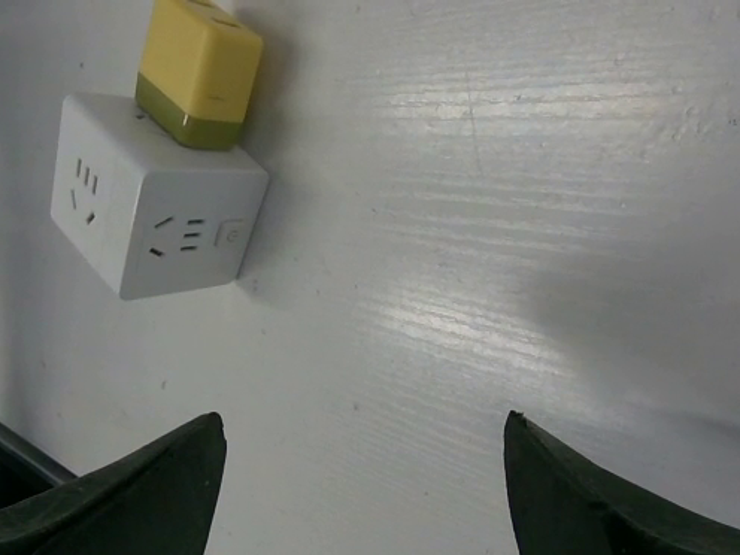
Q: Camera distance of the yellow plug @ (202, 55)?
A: 20.6 centimetres
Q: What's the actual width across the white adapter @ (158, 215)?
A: 8.0 centimetres
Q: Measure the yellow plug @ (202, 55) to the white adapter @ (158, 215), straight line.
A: 5.9 centimetres
